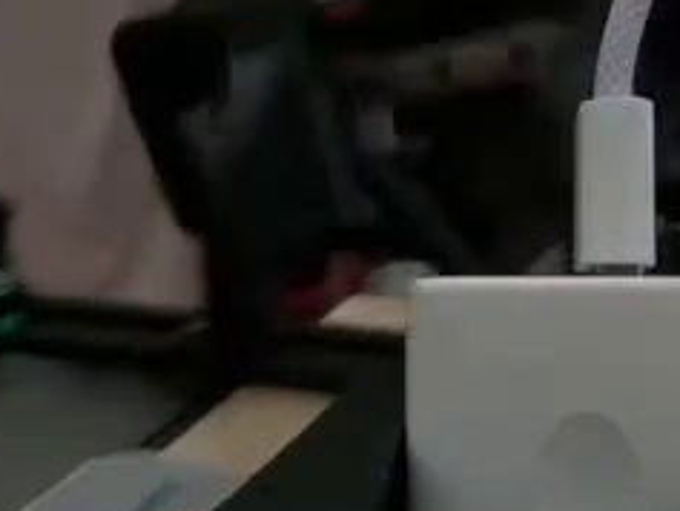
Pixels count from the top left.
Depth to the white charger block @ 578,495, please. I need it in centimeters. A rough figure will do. It's about 8 centimeters away.
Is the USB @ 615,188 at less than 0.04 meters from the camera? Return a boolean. False
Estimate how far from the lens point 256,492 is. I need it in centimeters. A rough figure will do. Looks like 7 centimeters.
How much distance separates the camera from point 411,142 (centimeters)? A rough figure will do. Maybe 23 centimeters.
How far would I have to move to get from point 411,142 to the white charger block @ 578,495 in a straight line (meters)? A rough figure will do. 0.16 meters
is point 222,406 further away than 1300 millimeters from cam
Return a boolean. False
